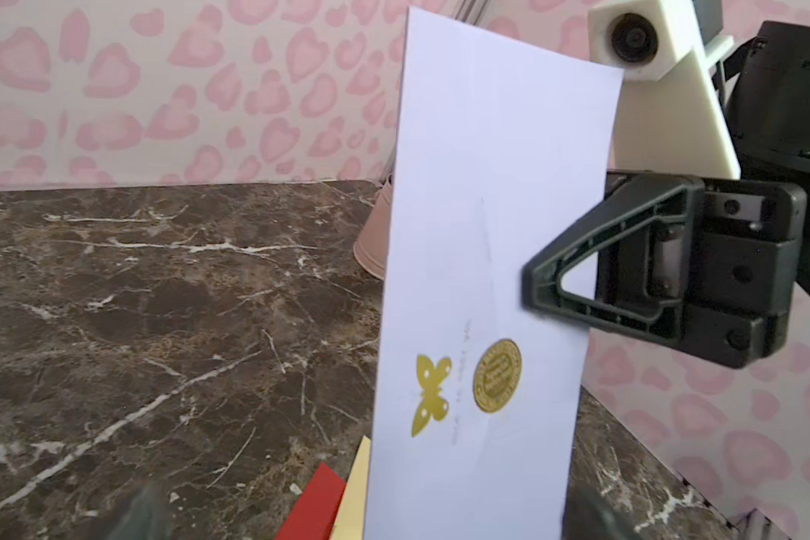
Q1. With 5 centimeters more along my pointing direction, would I still be short of the gold seal located at 496,374?
A1. Yes.

Q2. Would the gripper have to move left or right to meet the gold seal located at 496,374?
A2. Right, as far as I can tell.

